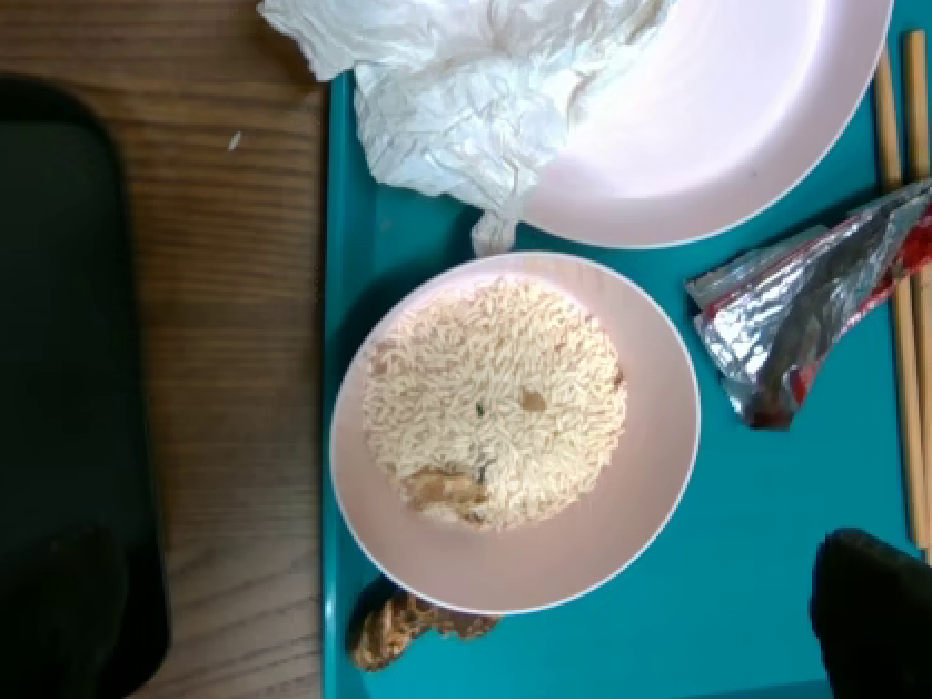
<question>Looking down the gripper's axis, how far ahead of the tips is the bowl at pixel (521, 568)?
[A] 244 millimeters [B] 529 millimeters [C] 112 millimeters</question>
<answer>[C] 112 millimeters</answer>
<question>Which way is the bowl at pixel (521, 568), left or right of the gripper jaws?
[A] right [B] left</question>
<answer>[A] right</answer>
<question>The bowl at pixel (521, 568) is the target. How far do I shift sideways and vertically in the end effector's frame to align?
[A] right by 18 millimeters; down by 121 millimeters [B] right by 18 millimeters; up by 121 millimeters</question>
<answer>[A] right by 18 millimeters; down by 121 millimeters</answer>
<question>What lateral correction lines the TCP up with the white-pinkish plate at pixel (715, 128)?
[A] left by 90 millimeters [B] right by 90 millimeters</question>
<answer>[B] right by 90 millimeters</answer>
